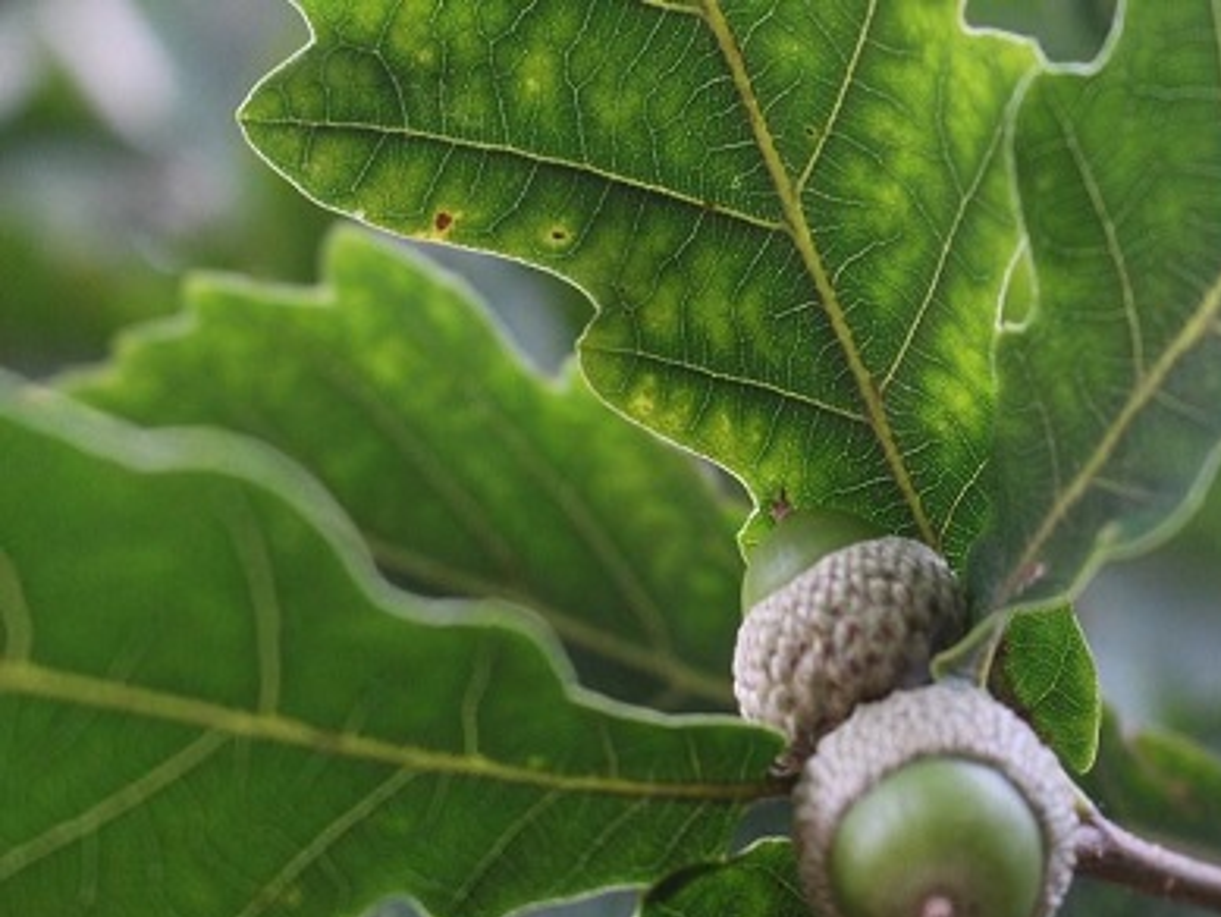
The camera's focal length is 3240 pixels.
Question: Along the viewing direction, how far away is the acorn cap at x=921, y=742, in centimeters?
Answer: ~19.5 cm

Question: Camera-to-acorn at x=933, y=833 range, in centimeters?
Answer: ~18.9 cm

